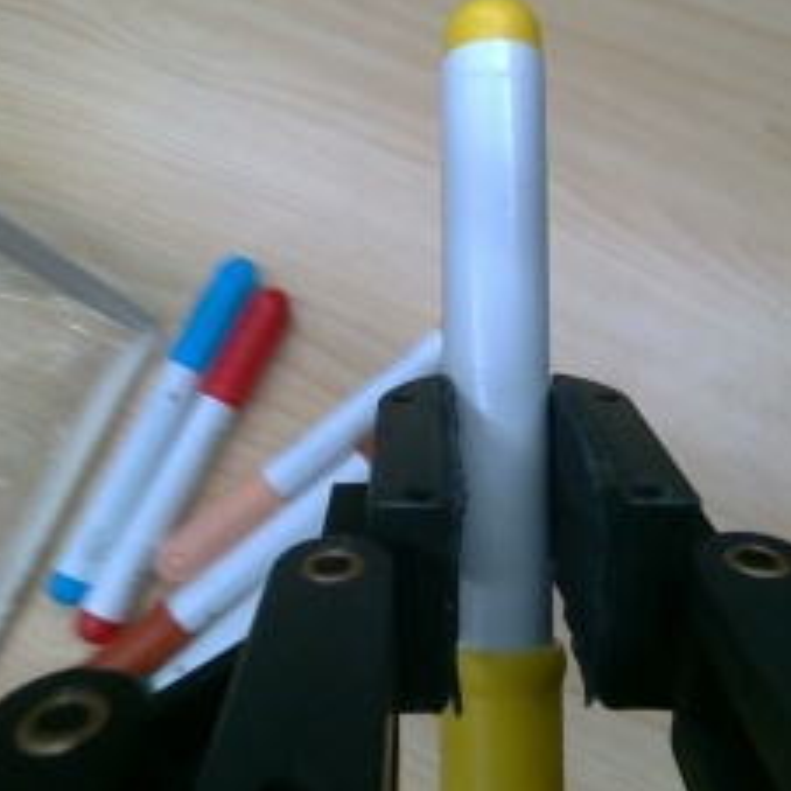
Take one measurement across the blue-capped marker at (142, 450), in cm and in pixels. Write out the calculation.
Actual span: about 13.4 cm
Edge pixels: (60, 601), (246, 260)
Span in pixels = sqrt((246 - 60)^2 + (601 - 260)^2) = 388 px
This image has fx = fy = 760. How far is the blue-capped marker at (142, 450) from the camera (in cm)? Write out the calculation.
Distance from the camera = focal length * actual span / span in pixels = 760 * 13.4 / 388 = 26.2 cm
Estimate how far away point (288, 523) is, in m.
0.255
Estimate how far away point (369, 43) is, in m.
0.328
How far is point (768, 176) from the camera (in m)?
0.303
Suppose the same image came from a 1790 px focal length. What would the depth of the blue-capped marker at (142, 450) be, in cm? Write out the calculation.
Distance from the camera = focal length * actual span / span in pixels = 1790 * 13.4 / 388 = 61.8 cm
